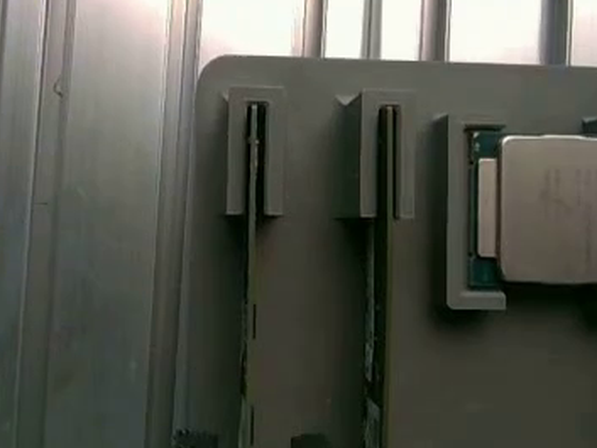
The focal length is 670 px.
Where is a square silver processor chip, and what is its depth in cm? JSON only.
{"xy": [564, 213], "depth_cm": 19.0}
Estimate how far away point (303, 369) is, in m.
0.200
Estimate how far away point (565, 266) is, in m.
0.190
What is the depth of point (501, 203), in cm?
19.0
